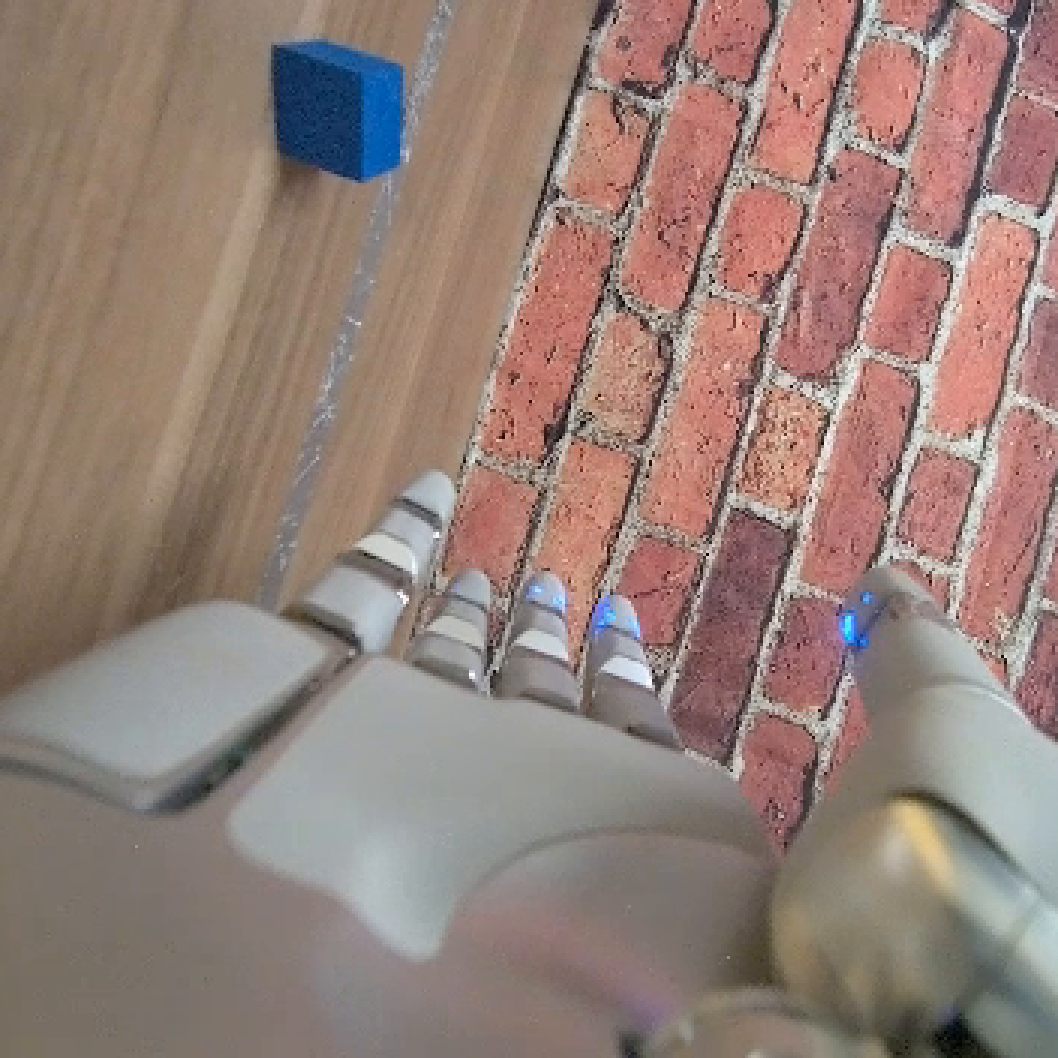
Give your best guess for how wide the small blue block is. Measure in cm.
3.4 cm or so.
